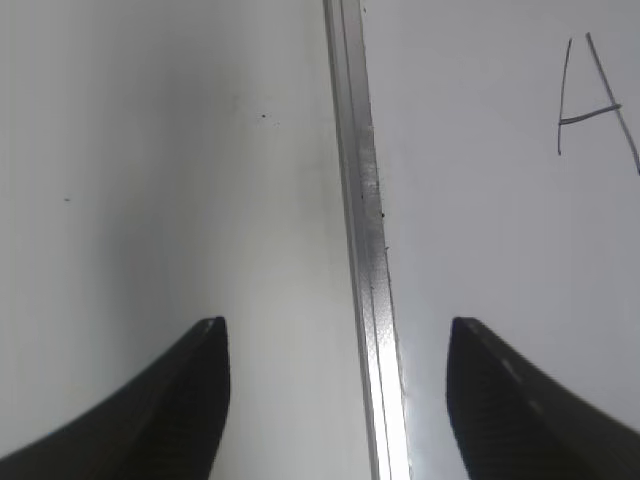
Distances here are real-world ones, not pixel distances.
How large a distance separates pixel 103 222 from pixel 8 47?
116 mm

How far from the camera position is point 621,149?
0.291 metres

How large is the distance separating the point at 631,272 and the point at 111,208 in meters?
0.300

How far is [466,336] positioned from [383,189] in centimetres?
18.6

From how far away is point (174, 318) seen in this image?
0.278 m

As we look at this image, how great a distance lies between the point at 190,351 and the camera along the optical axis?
0.098 metres

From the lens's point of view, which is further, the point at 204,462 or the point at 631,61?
the point at 631,61

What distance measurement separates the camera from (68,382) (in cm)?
27.4

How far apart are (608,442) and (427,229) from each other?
0.218 meters

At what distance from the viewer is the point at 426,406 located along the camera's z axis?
277 mm

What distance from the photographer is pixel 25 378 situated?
10.75 inches

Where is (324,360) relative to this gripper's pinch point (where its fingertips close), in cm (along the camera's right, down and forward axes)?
(0.0, 4.2, 15.9)

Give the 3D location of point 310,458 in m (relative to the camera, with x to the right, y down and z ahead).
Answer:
(-0.005, 0.131, 0.275)

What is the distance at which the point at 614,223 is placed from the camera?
11.31 inches

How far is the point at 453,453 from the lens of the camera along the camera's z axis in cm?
27.6

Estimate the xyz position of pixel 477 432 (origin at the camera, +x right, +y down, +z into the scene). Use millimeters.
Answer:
(31, 42, 99)

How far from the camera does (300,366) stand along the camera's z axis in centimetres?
27.8

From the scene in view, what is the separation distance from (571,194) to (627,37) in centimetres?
10.2

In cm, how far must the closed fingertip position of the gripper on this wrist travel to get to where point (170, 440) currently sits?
4.7

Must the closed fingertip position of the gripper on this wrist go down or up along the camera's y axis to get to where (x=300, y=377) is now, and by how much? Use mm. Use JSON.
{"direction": "down", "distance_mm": 51}

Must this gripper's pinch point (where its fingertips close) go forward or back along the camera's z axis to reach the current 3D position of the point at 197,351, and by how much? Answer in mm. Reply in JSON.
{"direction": "back", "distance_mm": 22}

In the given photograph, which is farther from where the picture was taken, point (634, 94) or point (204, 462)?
point (634, 94)

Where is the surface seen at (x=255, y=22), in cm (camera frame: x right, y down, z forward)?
(-3.8, -11.9, 29.2)

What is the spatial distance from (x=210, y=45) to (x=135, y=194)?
0.097 meters
